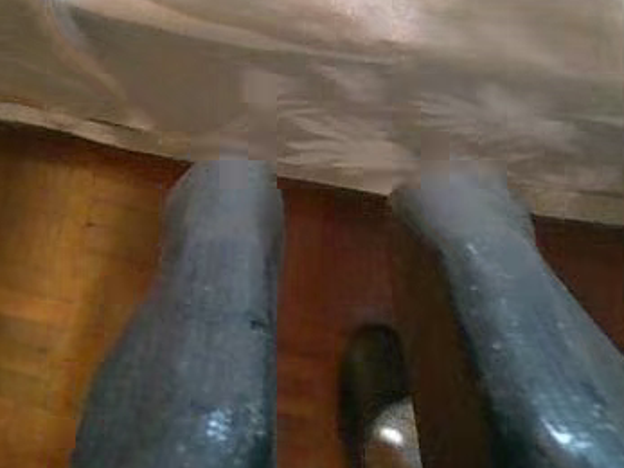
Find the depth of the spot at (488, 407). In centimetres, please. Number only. 6.4
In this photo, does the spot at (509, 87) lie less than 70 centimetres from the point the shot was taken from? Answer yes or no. Yes
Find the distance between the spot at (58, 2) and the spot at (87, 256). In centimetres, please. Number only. 44.9
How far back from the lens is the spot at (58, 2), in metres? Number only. 0.294
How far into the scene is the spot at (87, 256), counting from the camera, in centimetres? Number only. 71.0
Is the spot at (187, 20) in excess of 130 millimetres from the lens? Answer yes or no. Yes
